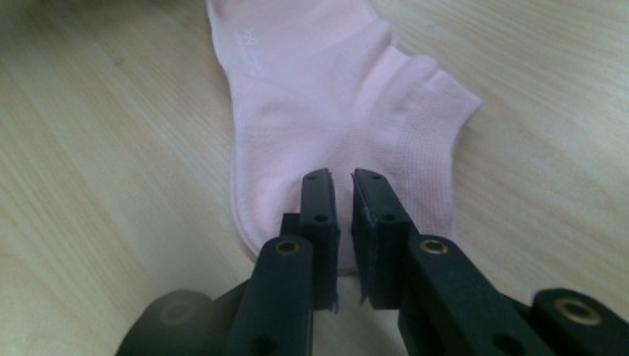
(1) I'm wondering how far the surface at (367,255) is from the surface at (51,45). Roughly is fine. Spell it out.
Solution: twenty centimetres
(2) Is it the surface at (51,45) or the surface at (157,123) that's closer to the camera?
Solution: the surface at (157,123)
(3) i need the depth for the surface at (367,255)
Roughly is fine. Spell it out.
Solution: eight centimetres
